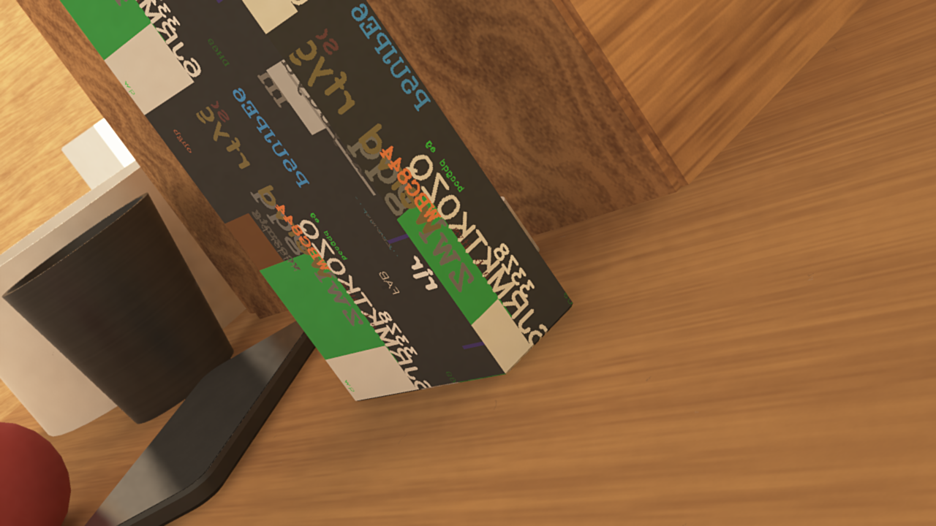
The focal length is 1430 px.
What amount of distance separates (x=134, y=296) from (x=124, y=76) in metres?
0.215

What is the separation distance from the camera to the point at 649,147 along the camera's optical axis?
47.2 cm

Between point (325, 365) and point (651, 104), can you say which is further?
point (325, 365)

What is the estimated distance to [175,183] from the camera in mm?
699

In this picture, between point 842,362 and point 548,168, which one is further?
point 548,168

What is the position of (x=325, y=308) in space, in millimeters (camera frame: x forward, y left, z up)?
(462, 46, -15)

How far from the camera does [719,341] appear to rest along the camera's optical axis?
34.4 centimetres

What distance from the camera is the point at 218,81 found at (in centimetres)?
42.1

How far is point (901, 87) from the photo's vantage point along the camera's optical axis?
42.8 cm

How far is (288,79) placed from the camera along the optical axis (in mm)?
397

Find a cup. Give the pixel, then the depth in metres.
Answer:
(126, 311), 0.650 metres

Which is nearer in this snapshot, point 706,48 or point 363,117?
point 363,117

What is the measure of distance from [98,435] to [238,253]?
11.9 centimetres

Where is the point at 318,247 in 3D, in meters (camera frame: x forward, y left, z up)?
(0.441, 0.046, 0.005)

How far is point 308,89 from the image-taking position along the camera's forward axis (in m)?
0.395

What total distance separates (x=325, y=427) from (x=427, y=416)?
0.067 metres

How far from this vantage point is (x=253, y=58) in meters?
0.402

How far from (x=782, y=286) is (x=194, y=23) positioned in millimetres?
182
